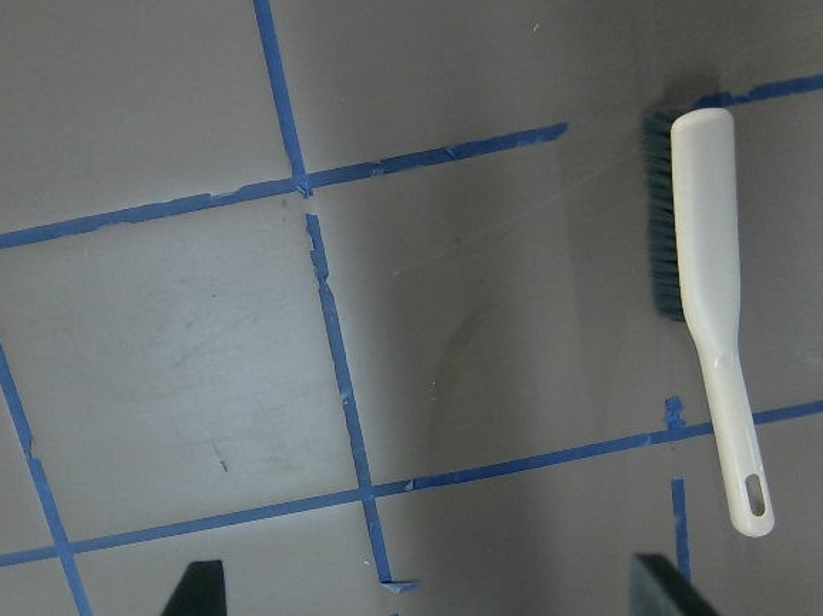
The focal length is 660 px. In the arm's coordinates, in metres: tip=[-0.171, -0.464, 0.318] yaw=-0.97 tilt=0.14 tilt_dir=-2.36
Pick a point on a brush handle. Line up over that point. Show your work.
Brush handle: pixel (704, 185)
Spot straight below the gripper: (376, 306)
Offset right in the image ≈ 0.205 m
Offset up in the image ≈ 0.085 m
Image right, in the arm's axes = (cos(yaw), sin(yaw)) = (cos(-0.97), sin(-0.97)) = (0.565, -0.825)
Image up, in the arm's axes = (-sin(yaw), cos(yaw)) = (0.825, 0.565)
Move = offset right × image right + offset up × image up = 0.205 × (0.565, -0.825) + 0.085 × (0.825, 0.565) = (0.186, -0.121) m
Target = tip + move = (-0.171, -0.464) + (0.186, -0.121) = (0.015, -0.585) m
Length of the move = √(0.186² + (-0.121)²) = 0.222 m
Lined up to begin with (within 0.02 m)? 0.222 ≥ 0.02, so no
